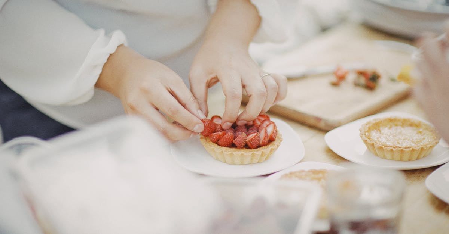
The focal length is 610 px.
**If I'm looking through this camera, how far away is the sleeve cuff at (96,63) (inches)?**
29.6in

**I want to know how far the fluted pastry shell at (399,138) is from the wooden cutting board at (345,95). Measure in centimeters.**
18.0cm

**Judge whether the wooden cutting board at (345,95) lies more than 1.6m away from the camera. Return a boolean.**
false

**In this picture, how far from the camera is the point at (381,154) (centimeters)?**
74.5cm

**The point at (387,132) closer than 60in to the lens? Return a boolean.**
true

